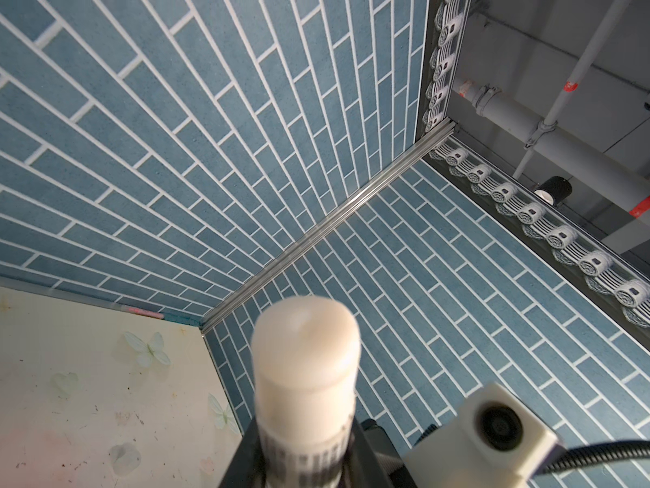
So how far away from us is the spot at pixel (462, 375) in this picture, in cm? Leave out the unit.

63.7

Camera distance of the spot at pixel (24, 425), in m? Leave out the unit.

0.291

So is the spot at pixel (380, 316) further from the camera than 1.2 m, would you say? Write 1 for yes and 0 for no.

0

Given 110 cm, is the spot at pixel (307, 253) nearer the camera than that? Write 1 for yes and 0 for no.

1

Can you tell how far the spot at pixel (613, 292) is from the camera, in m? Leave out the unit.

0.632

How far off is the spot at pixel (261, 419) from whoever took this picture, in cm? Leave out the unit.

5.7

